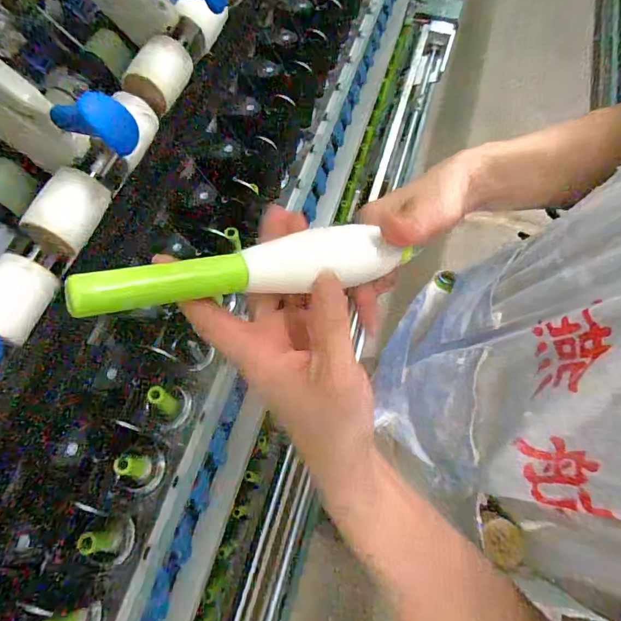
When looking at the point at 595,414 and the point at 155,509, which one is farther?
the point at 155,509

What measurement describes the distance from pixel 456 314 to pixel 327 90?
445mm

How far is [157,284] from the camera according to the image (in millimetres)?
193

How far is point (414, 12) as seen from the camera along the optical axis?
50.70 inches

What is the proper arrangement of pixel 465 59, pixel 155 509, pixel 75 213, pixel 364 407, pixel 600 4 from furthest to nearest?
pixel 600 4 → pixel 465 59 → pixel 155 509 → pixel 75 213 → pixel 364 407

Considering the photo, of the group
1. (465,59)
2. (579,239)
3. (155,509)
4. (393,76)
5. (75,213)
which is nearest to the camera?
(75,213)

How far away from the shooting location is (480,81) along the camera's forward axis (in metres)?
1.54

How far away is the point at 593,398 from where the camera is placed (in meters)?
0.27

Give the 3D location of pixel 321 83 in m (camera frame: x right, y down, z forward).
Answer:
(0.017, -0.367, 0.677)

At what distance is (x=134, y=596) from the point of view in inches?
16.94

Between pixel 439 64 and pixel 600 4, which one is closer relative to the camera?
pixel 439 64

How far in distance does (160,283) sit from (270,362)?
0.233ft

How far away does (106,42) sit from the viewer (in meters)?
0.32

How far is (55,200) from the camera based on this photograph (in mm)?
254

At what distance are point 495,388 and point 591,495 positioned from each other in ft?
0.32

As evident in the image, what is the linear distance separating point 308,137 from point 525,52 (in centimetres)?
146.9

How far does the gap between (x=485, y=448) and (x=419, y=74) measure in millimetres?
1289

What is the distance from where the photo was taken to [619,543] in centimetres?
25.0

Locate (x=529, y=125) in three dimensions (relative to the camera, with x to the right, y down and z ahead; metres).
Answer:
(0.797, -0.687, 1.633)

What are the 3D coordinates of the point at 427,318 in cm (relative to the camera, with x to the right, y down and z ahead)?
(13.1, 0.7, 51.4)

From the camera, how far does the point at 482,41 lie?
1.56 m

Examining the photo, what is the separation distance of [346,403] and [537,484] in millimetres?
157

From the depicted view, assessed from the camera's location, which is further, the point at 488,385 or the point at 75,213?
the point at 488,385
